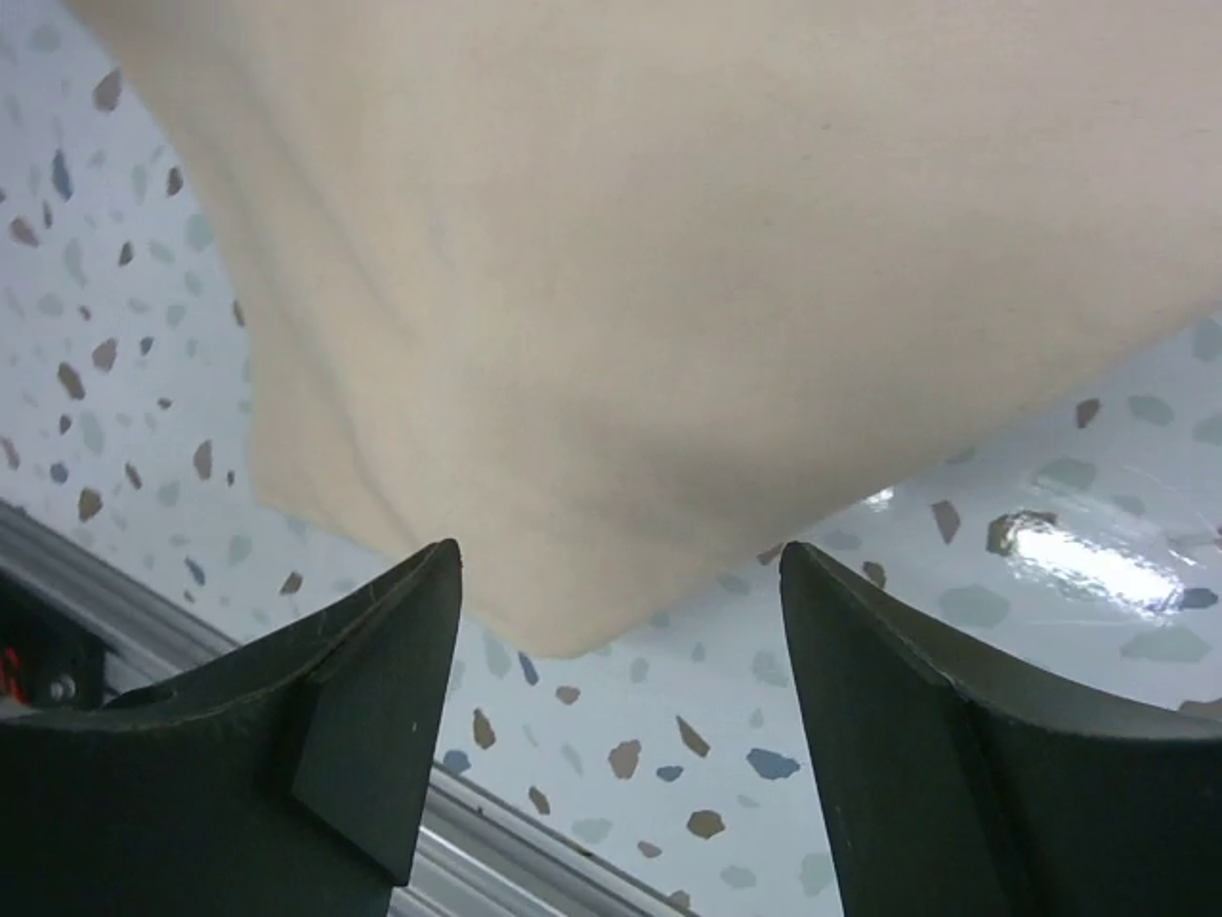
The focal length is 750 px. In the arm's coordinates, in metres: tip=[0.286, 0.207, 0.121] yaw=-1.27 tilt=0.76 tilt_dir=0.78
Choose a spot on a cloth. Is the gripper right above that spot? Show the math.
Cloth: at (667, 268)
Spot straight below the gripper: (719, 486)
Gap right in the image: about -0.011 m
Gap up in the image: about 0.058 m
Image right, in the arm's axes = (cos(yaw), sin(yaw)) = (cos(-1.27), sin(-1.27)) = (0.296, -0.955)
Image up, in the arm's axes = (-sin(yaw), cos(yaw)) = (0.955, 0.296)
Move = gap right * image right + gap up * image up = -0.011 * (0.296, -0.955) + 0.058 * (0.955, 0.296) = (0.052, 0.028) m
Target = tip + move = (0.286, 0.207) + (0.052, 0.028) = (0.338, 0.235) m
Length of the move = sqrt(0.052^2 + 0.028^2) = 0.059 m
Lined up (within 0.02 m)? 0.059 >= 0.02, so no
